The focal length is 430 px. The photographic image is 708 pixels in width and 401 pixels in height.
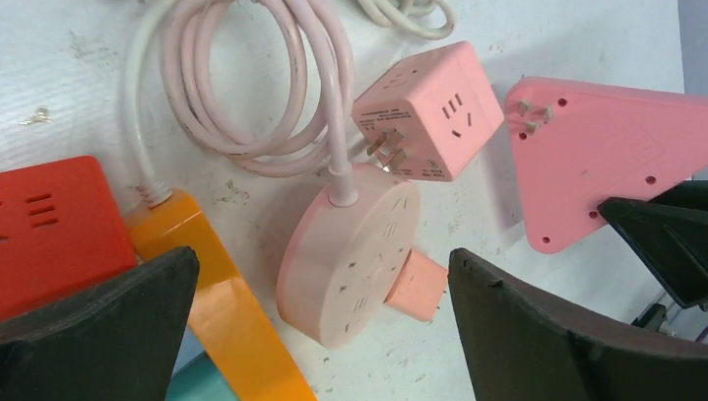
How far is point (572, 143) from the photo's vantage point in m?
0.295

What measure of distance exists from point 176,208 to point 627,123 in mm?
269

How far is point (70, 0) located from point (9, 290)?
0.451ft

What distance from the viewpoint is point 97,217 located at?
0.473 feet

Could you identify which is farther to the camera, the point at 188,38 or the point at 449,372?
the point at 449,372

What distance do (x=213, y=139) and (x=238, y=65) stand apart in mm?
46

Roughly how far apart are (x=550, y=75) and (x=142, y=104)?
348mm

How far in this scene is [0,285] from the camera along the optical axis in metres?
0.120

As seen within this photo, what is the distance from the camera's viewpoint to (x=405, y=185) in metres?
0.224

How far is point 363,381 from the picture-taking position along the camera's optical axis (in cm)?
30.2

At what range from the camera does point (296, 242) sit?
0.205m

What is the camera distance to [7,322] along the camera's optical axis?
0.268ft

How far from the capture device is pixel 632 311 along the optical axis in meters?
0.535

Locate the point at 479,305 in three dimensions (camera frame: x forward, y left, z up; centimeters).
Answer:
(11.6, -3.4, -2.9)

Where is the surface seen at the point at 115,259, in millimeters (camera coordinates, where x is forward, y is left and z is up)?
(136, 78, -19)

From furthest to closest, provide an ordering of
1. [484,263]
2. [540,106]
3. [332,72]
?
1. [540,106]
2. [332,72]
3. [484,263]

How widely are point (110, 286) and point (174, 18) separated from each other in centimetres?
16.0

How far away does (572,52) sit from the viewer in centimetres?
41.1

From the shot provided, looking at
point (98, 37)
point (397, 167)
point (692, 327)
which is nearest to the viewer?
point (98, 37)

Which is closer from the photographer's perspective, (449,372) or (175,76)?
(175,76)

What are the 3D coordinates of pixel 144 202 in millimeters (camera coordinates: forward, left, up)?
(207, 105, -1)

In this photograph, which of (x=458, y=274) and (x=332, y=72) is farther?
(x=332, y=72)

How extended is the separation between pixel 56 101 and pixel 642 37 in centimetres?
56.0
